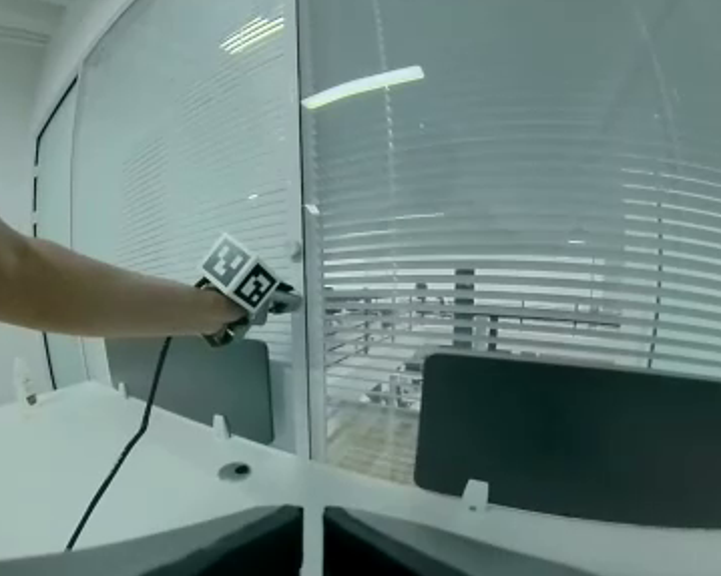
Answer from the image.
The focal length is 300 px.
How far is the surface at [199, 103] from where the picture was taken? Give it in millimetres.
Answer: The surface at [199, 103] sits about 683 millimetres away.
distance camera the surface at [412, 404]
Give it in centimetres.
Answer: Maybe 48.6 centimetres.
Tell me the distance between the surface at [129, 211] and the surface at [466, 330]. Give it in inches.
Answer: Close to 39.7 inches.
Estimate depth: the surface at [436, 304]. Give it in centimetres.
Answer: It's roughly 48.6 centimetres from the lens.
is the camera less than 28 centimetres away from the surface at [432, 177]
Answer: no
